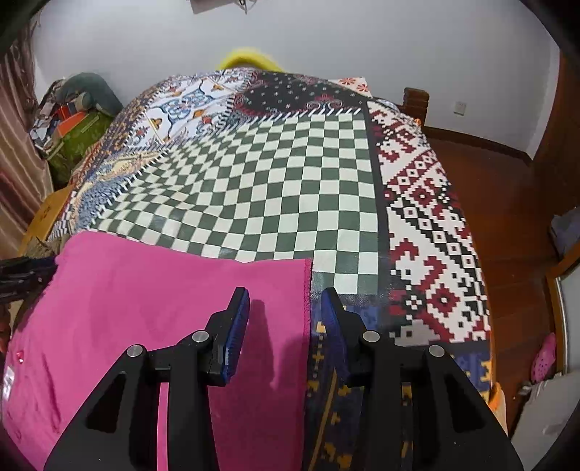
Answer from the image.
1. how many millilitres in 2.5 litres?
2.5 litres is 2500 millilitres.
2. Which is closer to the camera if you compare the surface at (343, 233) and the surface at (153, 365)?
The surface at (153, 365).
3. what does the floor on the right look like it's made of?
It looks like dark brown wood.
4. what depth is the surface at (287, 274) at
0.131 meters.
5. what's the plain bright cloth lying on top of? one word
quilt
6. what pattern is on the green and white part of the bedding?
It has a checkerboard pattern of green and white squares.
